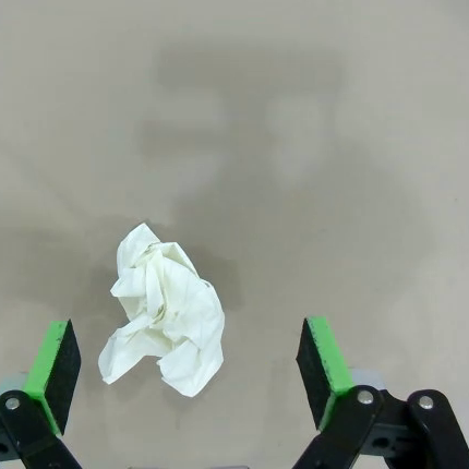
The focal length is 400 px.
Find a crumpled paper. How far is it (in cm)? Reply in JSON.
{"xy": [165, 316], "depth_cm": 14.3}
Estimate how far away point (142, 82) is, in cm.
16.2
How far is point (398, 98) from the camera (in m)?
0.155
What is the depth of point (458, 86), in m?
0.150
